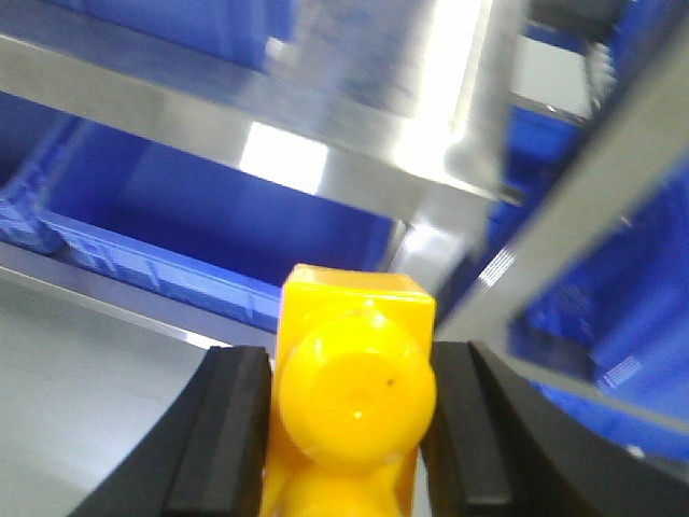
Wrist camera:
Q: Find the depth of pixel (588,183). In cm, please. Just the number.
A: 32.8
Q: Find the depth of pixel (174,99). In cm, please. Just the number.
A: 31.8
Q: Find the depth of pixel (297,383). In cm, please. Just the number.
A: 8.7
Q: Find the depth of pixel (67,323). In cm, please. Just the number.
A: 113.7
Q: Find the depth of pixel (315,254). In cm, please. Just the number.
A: 83.4
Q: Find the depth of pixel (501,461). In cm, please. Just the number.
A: 8.4
